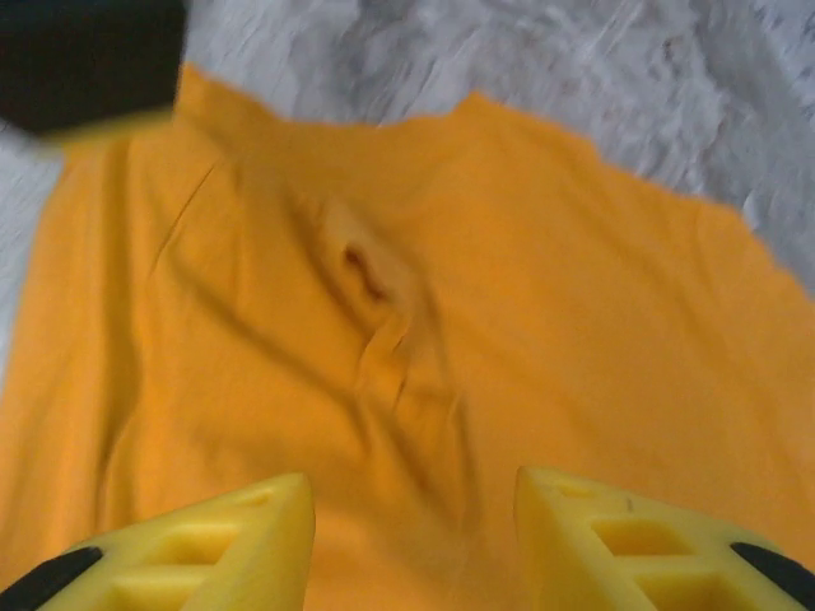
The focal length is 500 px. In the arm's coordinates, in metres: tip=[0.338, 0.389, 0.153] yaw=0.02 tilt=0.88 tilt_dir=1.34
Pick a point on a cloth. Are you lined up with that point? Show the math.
Cloth: at (417, 308)
Spot straight below the gripper: (329, 508)
Gap right in the picture: about 0.040 m
Gap up in the picture: about 0.093 m
Picture right, in the arm's axes = (cos(yaw), sin(yaw)) = (cos(0.02), sin(0.02)) = (1.000, 0.020)
Picture up, in the arm's axes = (-sin(yaw), cos(yaw)) = (-0.020, 1.000)
Move = gap right * picture right + gap up * picture up = 0.040 * (1.000, 0.020) + 0.093 * (-0.020, 1.000) = (0.038, 0.094) m
New position = tip + move = (0.338, 0.389) + (0.038, 0.094) = (0.376, 0.483) m
Distance to move = sqrt(0.038^2 + 0.094^2) = 0.101 m
Lined up (within 0.02 m)? 0.101 >= 0.02, so no
